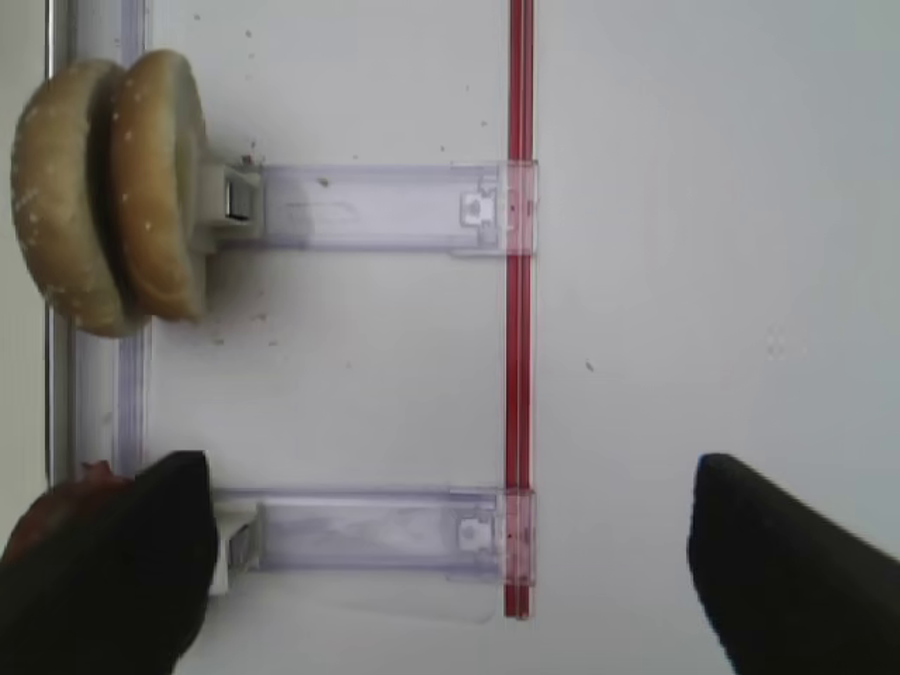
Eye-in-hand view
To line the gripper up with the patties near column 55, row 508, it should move 5 in left and 3 in down.
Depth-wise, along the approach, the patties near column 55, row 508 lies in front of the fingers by 4 in.
